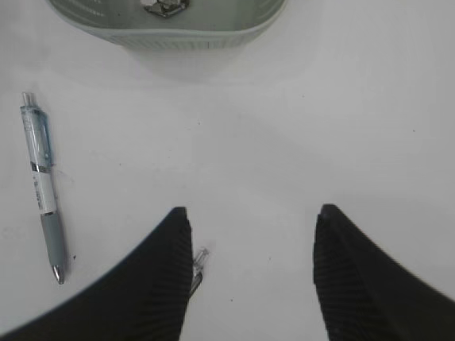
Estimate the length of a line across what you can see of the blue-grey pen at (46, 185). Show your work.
Real span ≈ 14.9 cm
Edge pixels: (30, 93), (63, 282)
Span in the image = √((63 − 30)² + (282 − 93)²) = 192 px
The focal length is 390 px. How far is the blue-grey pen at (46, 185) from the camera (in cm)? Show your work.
Depth = focal length × real span ÷ span in the image = 390 × 14.9 ÷ 192 = 30.3 cm
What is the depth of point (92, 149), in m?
0.312
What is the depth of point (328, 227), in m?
0.100
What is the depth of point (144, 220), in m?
0.315
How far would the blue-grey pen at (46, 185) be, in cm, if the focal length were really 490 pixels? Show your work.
Depth = focal length × real span ÷ span in the image = 490 × 14.9 ÷ 192 = 38.0 cm
